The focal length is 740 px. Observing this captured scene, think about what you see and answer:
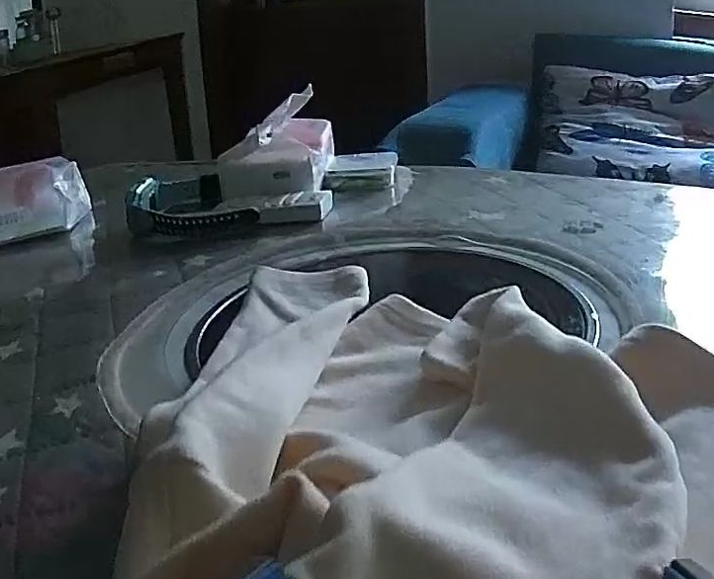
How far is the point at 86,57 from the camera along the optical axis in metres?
2.303

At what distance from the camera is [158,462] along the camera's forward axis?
228 mm

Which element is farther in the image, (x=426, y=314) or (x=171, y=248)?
(x=171, y=248)

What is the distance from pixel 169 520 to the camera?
219mm

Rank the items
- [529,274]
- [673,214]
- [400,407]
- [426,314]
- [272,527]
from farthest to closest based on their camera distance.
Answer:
1. [673,214]
2. [529,274]
3. [426,314]
4. [400,407]
5. [272,527]

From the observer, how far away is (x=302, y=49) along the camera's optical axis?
2666mm

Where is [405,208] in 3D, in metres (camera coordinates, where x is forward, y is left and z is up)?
(0.625, -0.041, 0.069)

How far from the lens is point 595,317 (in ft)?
1.356

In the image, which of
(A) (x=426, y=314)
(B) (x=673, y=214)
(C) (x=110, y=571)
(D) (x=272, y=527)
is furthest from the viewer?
(B) (x=673, y=214)

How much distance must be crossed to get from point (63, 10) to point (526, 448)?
3045 millimetres

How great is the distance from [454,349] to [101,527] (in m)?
0.187

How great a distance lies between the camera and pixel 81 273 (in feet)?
1.847

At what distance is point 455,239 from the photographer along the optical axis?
1.797 ft

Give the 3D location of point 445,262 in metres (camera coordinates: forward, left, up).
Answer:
(0.512, -0.061, 0.019)

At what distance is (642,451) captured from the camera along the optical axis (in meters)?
0.247

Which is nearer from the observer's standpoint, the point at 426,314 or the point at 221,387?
the point at 221,387

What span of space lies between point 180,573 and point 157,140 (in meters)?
2.726

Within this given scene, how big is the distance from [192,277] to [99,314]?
7.6 centimetres

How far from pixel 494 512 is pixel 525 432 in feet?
0.213

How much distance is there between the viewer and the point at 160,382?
1.274ft

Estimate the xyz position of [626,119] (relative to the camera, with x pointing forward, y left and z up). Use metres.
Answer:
(1.850, -0.706, 0.477)

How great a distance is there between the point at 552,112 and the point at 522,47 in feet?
1.090

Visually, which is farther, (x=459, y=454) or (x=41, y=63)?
(x=41, y=63)
